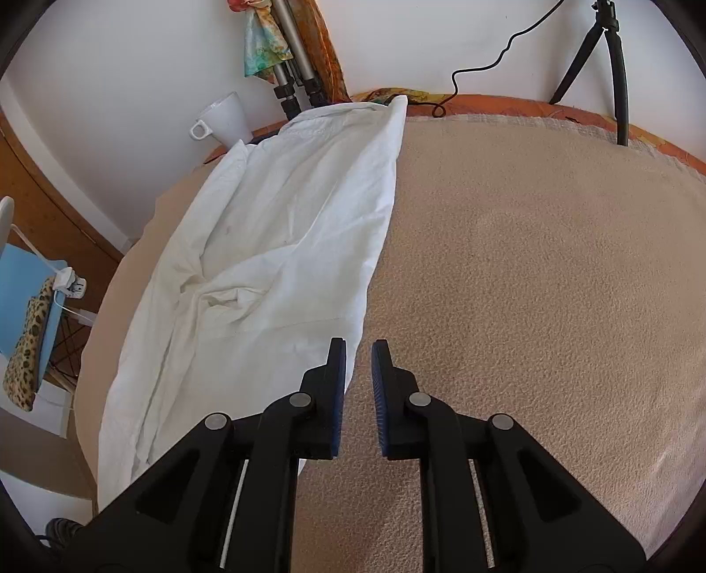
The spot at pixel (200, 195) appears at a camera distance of 10 in.
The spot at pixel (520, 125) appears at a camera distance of 9 in.
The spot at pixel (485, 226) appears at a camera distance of 7 in.
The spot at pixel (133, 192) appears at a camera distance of 30 in.
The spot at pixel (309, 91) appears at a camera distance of 12 in.
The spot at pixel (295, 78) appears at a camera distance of 12 in.
